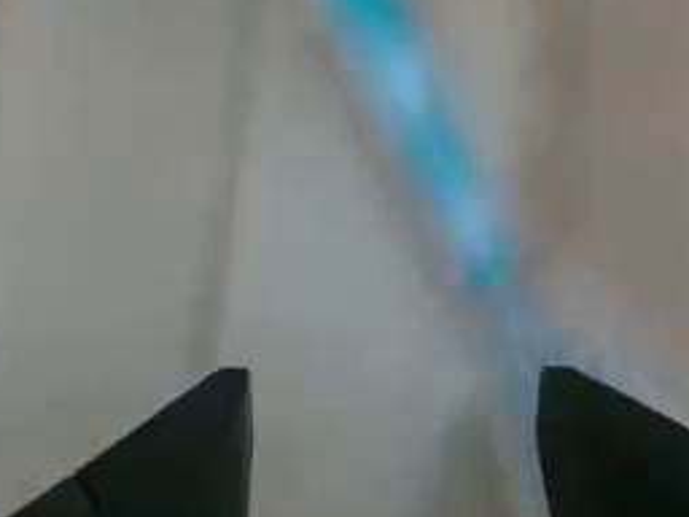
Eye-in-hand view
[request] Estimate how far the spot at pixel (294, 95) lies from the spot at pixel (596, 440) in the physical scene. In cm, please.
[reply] 7.8 centimetres
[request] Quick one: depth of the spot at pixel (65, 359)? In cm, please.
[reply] 13.0 centimetres
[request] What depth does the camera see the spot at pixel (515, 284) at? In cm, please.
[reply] 13.5 centimetres
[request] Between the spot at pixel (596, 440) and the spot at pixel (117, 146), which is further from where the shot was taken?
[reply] the spot at pixel (117, 146)
